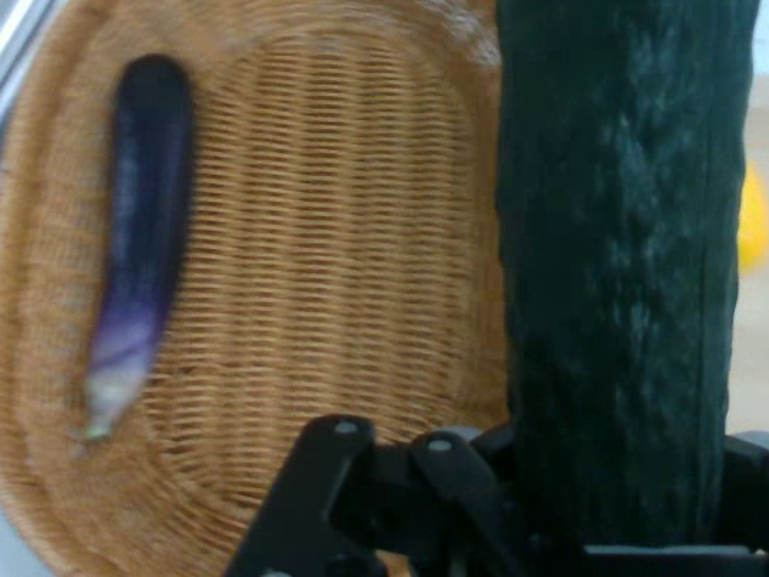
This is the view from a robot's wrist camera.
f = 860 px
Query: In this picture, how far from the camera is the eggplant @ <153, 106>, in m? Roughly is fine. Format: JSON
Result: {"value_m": 0.44}
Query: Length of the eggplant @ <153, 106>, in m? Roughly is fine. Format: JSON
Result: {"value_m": 0.18}
